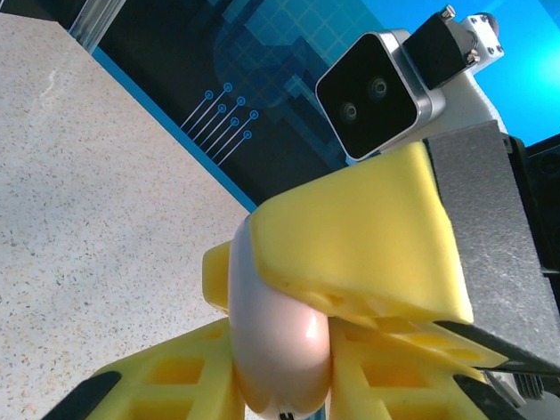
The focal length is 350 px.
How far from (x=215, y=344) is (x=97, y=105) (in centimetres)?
58.6

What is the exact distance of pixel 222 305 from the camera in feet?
0.333

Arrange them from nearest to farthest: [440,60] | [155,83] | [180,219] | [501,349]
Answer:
[501,349], [440,60], [180,219], [155,83]

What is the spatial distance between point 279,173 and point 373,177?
2.190 feet

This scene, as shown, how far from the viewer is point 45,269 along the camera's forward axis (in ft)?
1.065

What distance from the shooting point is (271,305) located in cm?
6.6

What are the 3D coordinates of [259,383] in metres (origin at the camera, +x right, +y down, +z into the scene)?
(-0.004, 0.034, 0.068)

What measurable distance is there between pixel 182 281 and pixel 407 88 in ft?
1.264

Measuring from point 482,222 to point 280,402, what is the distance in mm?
54

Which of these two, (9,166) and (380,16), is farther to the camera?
(380,16)

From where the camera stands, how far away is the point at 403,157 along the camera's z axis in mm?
66

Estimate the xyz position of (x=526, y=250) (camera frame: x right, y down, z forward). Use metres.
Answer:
(0.052, 0.008, 0.072)

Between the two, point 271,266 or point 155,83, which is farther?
point 155,83

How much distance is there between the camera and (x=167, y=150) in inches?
24.46

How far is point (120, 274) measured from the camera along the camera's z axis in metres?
0.382

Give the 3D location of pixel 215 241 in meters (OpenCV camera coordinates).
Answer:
(-0.103, 0.050, 0.549)

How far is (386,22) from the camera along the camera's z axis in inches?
23.36

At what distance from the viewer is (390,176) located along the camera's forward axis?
65 mm

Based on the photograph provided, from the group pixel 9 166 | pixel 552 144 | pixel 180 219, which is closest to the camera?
pixel 552 144

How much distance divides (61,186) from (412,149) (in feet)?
1.425

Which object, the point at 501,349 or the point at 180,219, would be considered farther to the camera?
the point at 180,219

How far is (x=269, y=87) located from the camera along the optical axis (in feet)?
2.200

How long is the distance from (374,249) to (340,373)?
25 millimetres
